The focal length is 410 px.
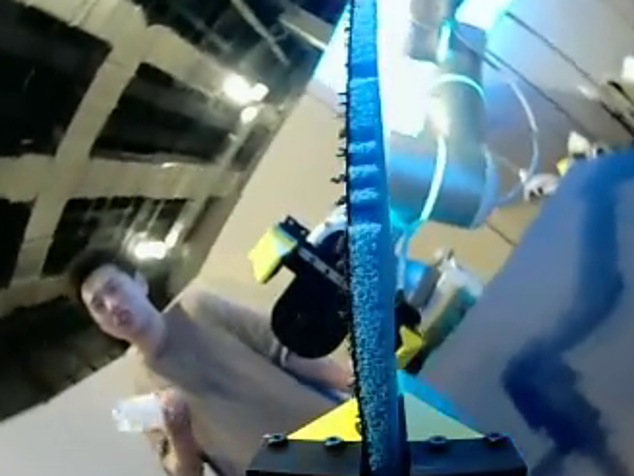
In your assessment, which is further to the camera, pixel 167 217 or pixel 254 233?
pixel 167 217

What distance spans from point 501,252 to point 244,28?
423.1 centimetres

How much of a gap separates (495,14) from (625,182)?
4.149 feet

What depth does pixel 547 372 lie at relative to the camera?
0.517 meters

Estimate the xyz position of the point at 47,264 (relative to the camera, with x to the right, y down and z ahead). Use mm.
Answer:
(-3337, 303, 4215)

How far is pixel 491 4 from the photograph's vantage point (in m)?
1.479

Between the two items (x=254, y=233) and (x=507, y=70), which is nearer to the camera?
(x=507, y=70)

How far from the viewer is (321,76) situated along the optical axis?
2.185 meters

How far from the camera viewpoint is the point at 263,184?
2.596 metres

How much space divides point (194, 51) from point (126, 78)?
930 millimetres

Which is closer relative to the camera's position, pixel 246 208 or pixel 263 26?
pixel 246 208

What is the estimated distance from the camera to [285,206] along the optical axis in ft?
8.452

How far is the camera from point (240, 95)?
219.57 inches

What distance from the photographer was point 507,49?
75.18 inches

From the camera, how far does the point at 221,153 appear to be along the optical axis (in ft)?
20.335

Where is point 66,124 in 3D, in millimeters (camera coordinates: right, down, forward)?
(-2587, -1113, 3480)

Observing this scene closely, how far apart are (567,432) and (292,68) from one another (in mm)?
6255

